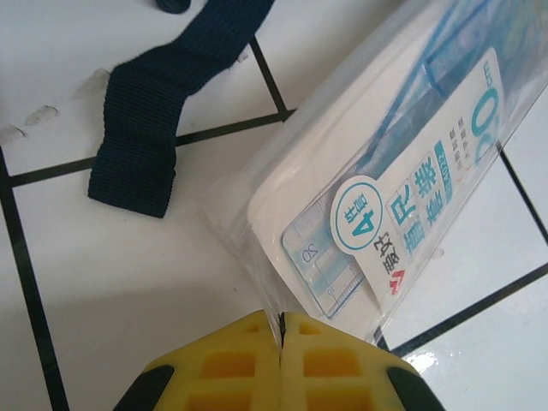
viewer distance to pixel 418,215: 12 centimetres
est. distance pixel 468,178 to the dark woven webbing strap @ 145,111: 13 centimetres
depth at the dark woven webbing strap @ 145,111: 10 centimetres
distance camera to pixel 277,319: 8 centimetres
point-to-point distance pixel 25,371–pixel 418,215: 13 centimetres
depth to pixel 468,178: 14 centimetres
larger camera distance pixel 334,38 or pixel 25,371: pixel 334,38
